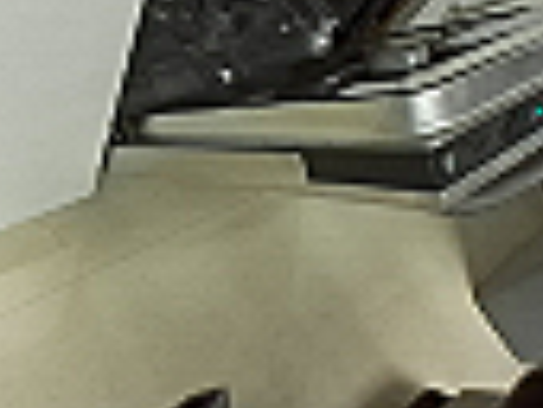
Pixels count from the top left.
[request] Ranking the point at (443, 98) and the point at (73, 188) by distance from the camera, which comes out farther?
[reply] the point at (73, 188)
[request] Judging from the image, how far is the point at (463, 315) from the point at (73, 188) in centimeters? A rough figure will do. Don't use digits.
[reply] eighty-nine centimetres
[request] For my depth test, please say which of the point at (182, 315) and the point at (424, 137) is the farther object.
[reply] the point at (182, 315)
[request] From this vantage point, how far off is the point at (214, 232) in centimeters? A rough figure will do. Don't use digits.
[reply] one hundred eighteen centimetres
[request] Please verify whether the lens is less than 60 centimetres from the point at (463, 315).
[reply] nope
[request] Need depth of the point at (35, 296) from the camera. [centimeters] A rough figure will do. Don't use digits.
[reply] one hundred one centimetres
